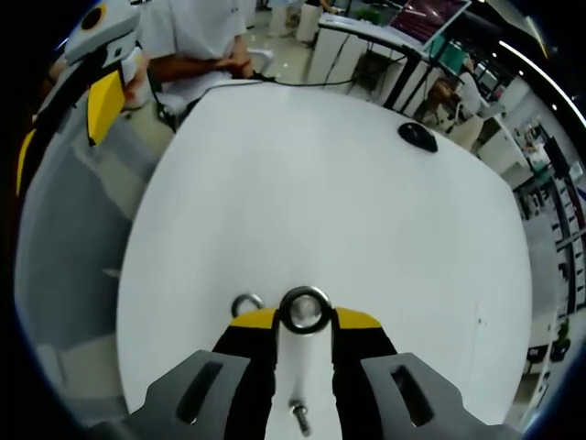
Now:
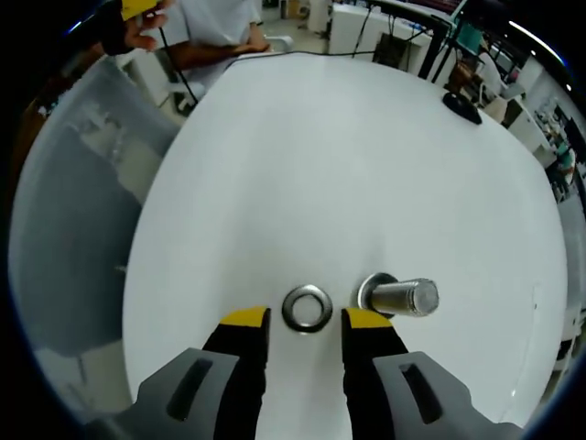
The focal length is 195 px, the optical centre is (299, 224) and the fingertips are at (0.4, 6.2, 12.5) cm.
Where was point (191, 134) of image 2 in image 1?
[176, 155]
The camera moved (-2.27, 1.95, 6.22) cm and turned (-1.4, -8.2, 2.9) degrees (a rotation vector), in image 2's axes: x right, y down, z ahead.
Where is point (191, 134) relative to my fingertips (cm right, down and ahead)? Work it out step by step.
Same point in image 1: (176, 155)
Lens distortion: too large to triangulate
Depth ≈ 19.0 cm
Right of the camera ≈ -12.9 cm
Down from the camera ≈ -10.8 cm
Offset = (right, down, depth) − fingertips = (-12.9, -10.8, 19.0) − (0.4, 6.2, 12.5) = (-13.3, -17.0, 6.5) cm
Between the fingers? no
